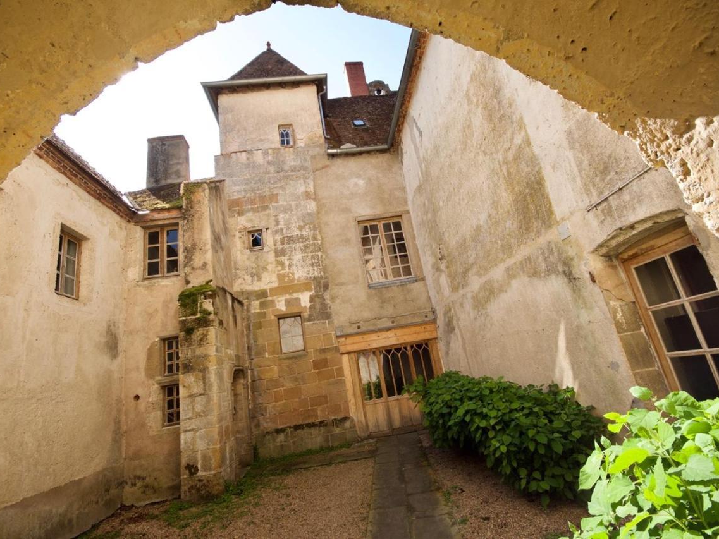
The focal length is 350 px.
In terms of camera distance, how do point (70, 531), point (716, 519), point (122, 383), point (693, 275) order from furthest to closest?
point (122, 383), point (70, 531), point (693, 275), point (716, 519)

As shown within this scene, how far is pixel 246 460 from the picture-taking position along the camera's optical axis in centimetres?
675

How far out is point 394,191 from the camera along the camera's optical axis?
9.16 meters

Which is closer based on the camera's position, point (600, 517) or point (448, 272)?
point (600, 517)

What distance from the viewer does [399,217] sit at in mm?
9045

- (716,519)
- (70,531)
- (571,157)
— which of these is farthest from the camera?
(70,531)

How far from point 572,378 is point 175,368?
662 cm

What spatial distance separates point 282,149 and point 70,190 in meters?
4.75

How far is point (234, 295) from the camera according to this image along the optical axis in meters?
7.54

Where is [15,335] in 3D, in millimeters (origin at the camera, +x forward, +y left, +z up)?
(4444, 4490, -864)

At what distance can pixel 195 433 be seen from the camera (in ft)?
17.9

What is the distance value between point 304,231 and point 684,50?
7750 millimetres

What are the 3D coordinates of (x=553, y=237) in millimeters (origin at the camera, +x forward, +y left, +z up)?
(3963, -2137, 351)

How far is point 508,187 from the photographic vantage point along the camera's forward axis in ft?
15.0

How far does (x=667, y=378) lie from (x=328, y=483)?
4.49 meters

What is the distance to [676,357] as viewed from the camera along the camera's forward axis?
10.5ft

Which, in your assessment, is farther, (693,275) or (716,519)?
(693,275)

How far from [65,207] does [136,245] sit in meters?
1.68

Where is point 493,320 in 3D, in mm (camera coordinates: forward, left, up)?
(5521, -2064, -790)

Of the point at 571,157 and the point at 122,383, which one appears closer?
the point at 571,157

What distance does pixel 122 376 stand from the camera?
6501 mm

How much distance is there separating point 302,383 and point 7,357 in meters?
4.78

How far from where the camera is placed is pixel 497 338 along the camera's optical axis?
5.47m
